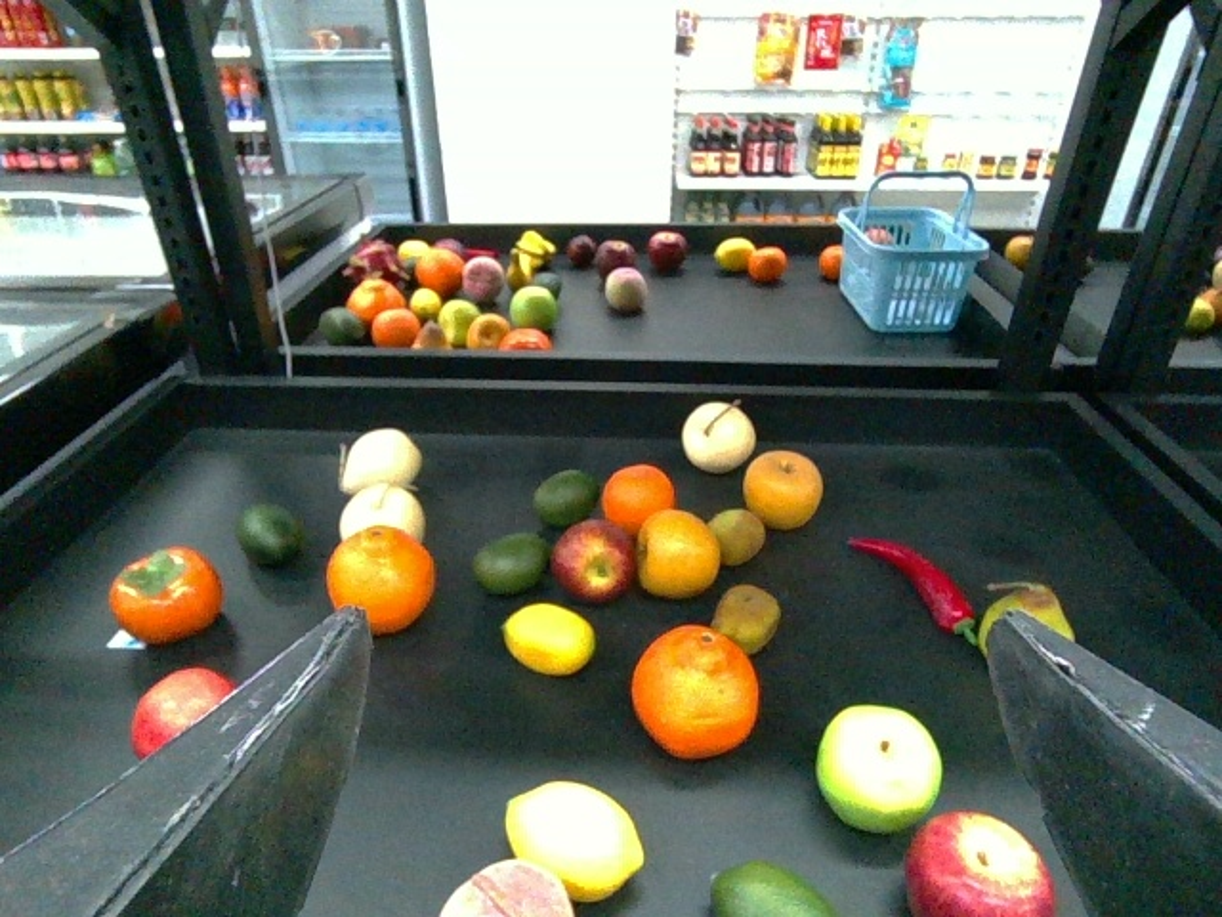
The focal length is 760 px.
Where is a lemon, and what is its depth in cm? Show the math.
Position in the image: (566, 826)
Edge pixels: (521, 795), (630, 876)
Size in pixels = √((630 − 521)² + (876 − 795)²) = 136 px
True size ≈ 8.8 cm
Distance from the camera = focal length × true size ÷ size in pixels = 760 × 8.8 ÷ 136 = 49.2 cm
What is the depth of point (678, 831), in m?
0.54
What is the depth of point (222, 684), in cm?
56.9
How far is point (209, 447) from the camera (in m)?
1.00
